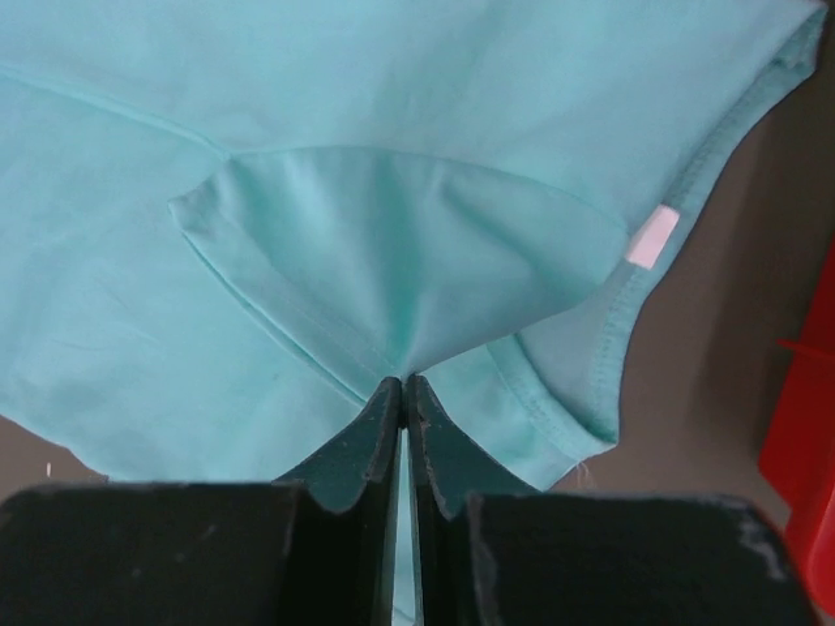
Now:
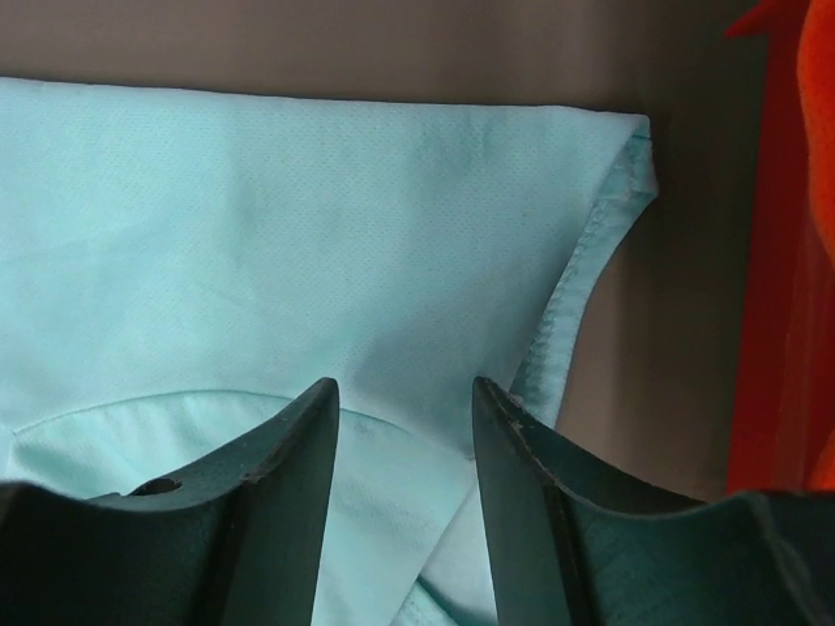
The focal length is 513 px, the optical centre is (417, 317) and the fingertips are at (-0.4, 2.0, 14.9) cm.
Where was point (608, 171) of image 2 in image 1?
[787, 40]
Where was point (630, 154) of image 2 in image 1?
[806, 31]
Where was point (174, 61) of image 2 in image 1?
out of view
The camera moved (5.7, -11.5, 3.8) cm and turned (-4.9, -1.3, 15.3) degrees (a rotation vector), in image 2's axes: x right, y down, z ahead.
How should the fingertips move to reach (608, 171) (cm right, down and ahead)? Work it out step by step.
Same point in image 1: (787, 40)
Lens distortion: small
With the camera's turn undone = (787, 40) rotated by (4.9, 1.3, -15.3) degrees = (729, -123)
Parallax in y = -123 - 171 = -294 px
Pixels from centre = -123 - 317 = -440 px
Depth = (focal length · move down - pixels from centre · move ahead) / parallax = (513 · (-11.5) - (-440) · 3.8) / (-294) = (-5899.5 - (-1672)) / (-294) = -4227.5 / (-294) = 14.4 cm
Right of the camera = (x - centre x) · depth / focal length = (608 - 417) · 14.4 / 513 = 5.4 cm
Down from the camera = (y - centre y) · depth / focal length = (171 - 317) · 14.4 / 513 = -4.1 cm
From the fingertips = (right, down, depth) - fingertips = (5.4, -4.1, 14.4) - (-0.4, 2.0, 14.9) = (5.8, -6.1, -0.5) cm
Between the fingers? no
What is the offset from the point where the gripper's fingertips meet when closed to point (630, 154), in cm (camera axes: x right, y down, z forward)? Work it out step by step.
Same point in image 1: (806, 31)
Lens distortion: small
With the camera's turn undone = (806, 31) rotated by (4.9, 1.3, -15.3) degrees = (747, -139)
Parallax in y = -139 - 154 = -293 px
Pixels from centre = -139 - 317 = -456 px
Depth = (focal length · move down - pixels from centre · move ahead) / parallax = (513 · (-11.5) - (-456) · 3.8) / (-293) = (-5899.5 - (-1732.8)) / (-293) = -4166.7 / (-293) = 14.2 cm
Right of the camera = (x - centre x) · depth / focal length = (630 - 417) · 14.2 / 513 = 5.9 cm
Down from the camera = (y - centre y) · depth / focal length = (154 - 317) · 14.2 / 513 = -4.5 cm
From the fingertips = (right, down, depth) - fingertips = (5.9, -4.5, 14.2) - (-0.4, 2.0, 14.9) = (6.3, -6.5, -0.7) cm
Between the fingers? no
